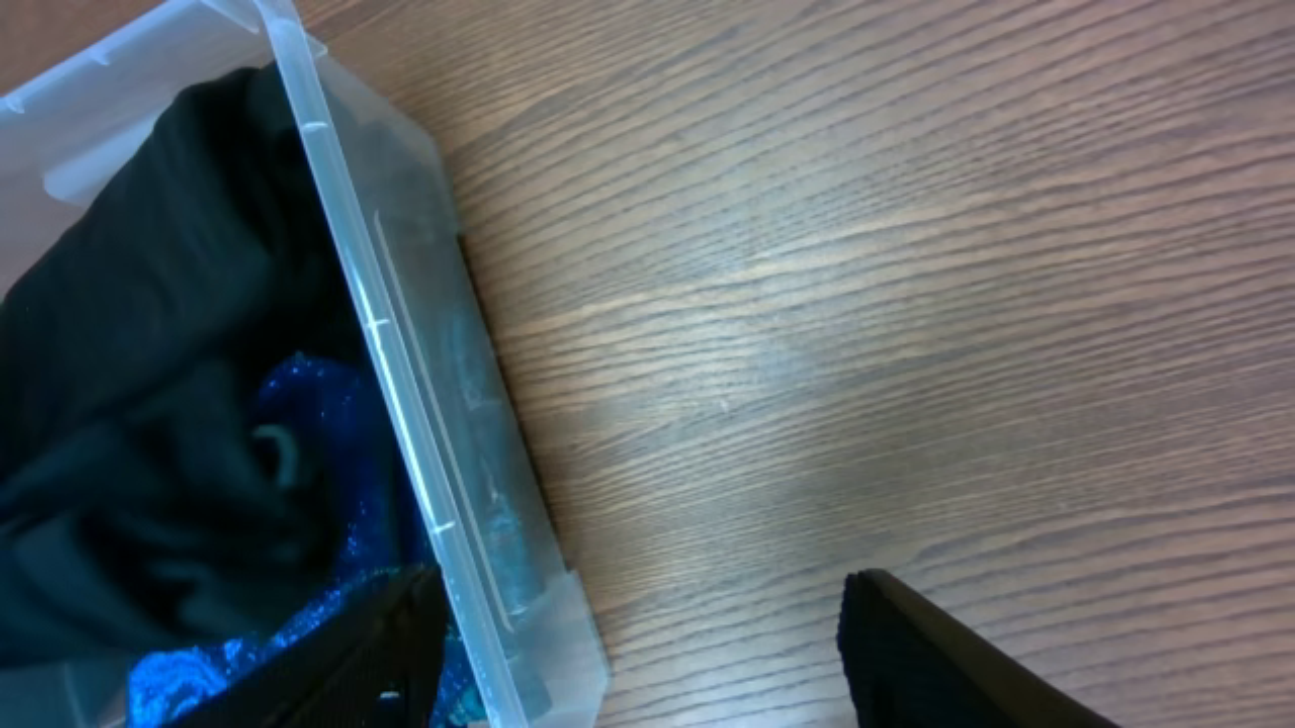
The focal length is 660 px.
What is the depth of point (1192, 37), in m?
0.295
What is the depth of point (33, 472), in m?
0.262
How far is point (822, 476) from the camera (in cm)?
34.1
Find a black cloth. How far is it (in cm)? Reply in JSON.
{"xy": [168, 553], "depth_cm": 25.7}
